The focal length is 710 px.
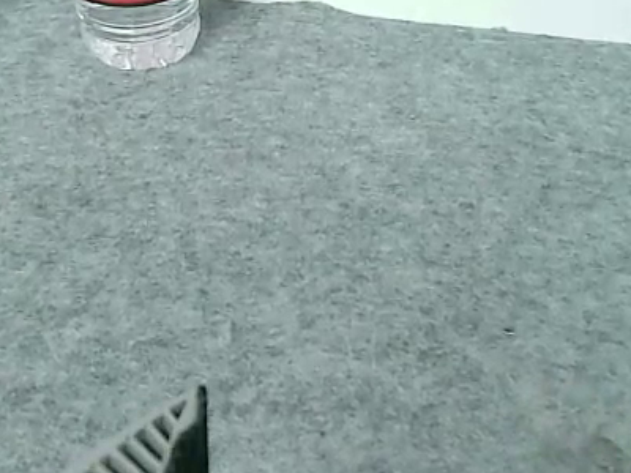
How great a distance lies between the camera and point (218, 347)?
0.783ft

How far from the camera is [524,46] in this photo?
392 millimetres

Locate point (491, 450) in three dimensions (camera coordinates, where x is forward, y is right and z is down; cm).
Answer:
(21.7, 5.3, 6.5)

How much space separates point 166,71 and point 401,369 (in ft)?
0.683

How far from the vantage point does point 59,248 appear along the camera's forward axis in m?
0.270

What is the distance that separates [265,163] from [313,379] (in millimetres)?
115

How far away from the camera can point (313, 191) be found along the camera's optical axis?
0.986ft

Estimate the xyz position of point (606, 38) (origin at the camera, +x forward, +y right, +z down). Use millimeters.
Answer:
(399, 153, -104)

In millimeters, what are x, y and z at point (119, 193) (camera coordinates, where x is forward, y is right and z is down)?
(294, -82, -18)

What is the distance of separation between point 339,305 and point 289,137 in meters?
0.101

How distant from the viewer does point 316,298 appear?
257 mm

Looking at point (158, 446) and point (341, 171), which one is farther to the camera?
point (341, 171)

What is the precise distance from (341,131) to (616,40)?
0.558 feet

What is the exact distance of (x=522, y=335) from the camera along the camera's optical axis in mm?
250

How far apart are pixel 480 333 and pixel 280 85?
0.170 m

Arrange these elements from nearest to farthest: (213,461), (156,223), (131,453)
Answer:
(131,453), (213,461), (156,223)

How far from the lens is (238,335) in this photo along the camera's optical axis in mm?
243

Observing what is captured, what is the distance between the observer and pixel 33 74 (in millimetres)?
358

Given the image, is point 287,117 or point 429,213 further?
point 287,117

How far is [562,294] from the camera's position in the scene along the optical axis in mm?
265

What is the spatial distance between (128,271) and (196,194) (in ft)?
0.163

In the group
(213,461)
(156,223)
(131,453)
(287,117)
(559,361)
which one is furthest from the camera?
(287,117)
